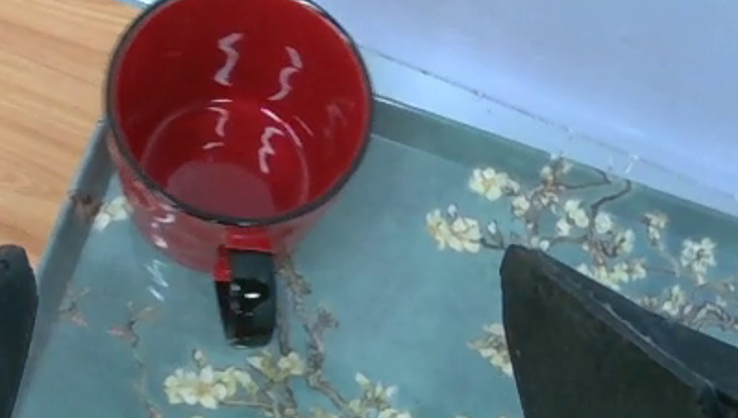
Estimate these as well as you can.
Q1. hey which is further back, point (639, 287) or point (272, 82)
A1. point (639, 287)

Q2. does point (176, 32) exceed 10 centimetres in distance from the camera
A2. Yes

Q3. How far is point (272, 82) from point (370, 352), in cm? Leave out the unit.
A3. 11.7

